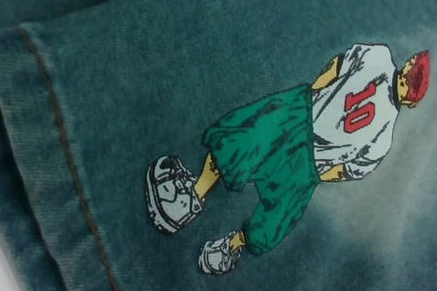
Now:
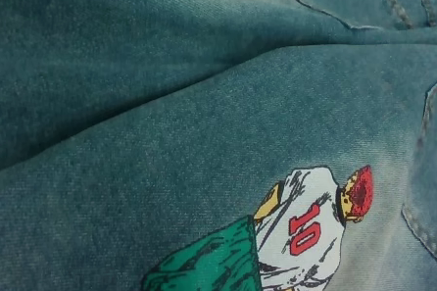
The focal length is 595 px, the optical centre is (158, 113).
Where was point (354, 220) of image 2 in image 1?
[408, 105]
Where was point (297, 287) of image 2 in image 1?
[348, 164]
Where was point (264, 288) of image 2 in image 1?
[316, 160]
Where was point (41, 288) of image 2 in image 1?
[109, 127]
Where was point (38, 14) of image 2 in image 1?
out of view
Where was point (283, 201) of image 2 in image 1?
[342, 74]
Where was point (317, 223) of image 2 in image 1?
[372, 104]
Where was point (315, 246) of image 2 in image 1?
[369, 126]
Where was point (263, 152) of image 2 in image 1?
[323, 25]
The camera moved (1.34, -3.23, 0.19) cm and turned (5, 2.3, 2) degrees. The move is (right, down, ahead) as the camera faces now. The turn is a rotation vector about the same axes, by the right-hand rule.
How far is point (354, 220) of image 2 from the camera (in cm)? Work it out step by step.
Same point in image 1: (408, 105)
Lens distortion: small
With the camera's turn undone = (408, 105) rotated by (-5, -2.3, -2) degrees = (381, 149)
Disparity in y = 149 - 220 = -71 px
Pixels from centre = 149 - 113 = 36 px
Depth = (focal length * move down - pixels from centre * move ahead) / disparity = (595 * (-3.23) - 36 * 0.19) / (-71) = (-1921.85 - 6.84) / (-71) = -1928.69 / (-71) = 27.2 cm
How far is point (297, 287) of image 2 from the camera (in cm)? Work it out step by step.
Same point in image 1: (348, 164)
Lens distortion: small
With the camera's turn undone = (348, 164) rotated by (-5, -2.3, -2) degrees = (326, 210)
Disparity in y = 210 - 287 = -77 px
Pixels from centre = 210 - 113 = 97 px
Depth = (focal length * move down - pixels from centre * move ahead) / disparity = (595 * (-3.23) - 97 * 0.19) / (-77) = (-1921.85 - 18.43) / (-77) = -1940.28 / (-77) = 25.2 cm
